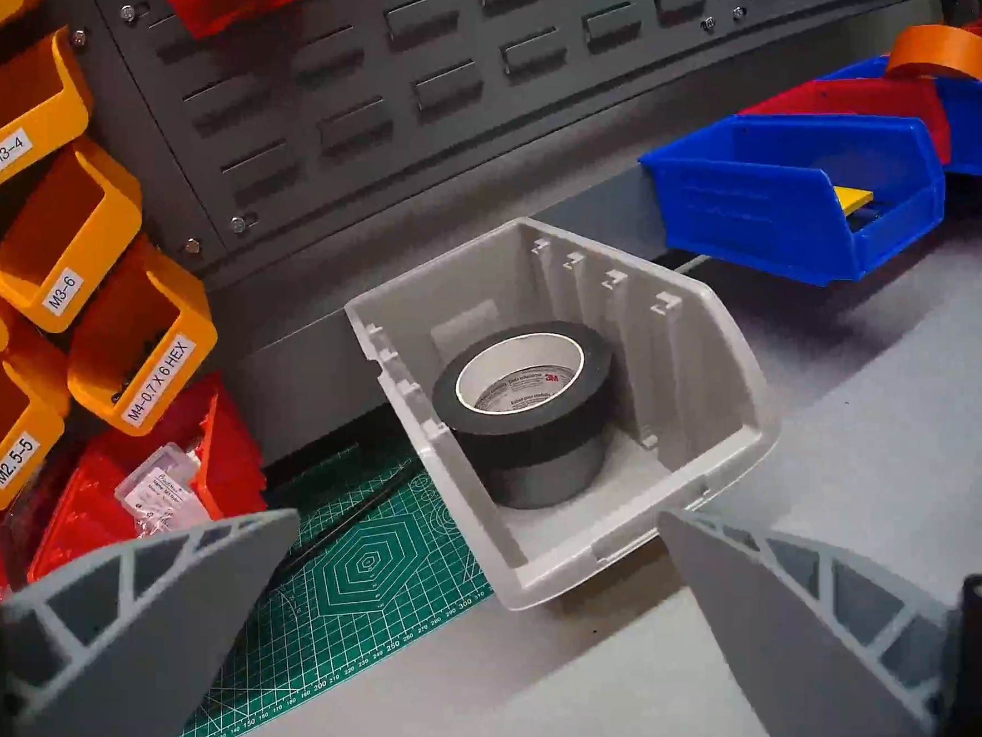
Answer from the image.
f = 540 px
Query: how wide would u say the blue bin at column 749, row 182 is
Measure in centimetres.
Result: ~19.8 centimetres
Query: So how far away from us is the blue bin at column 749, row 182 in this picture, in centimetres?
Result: ~33.3 centimetres
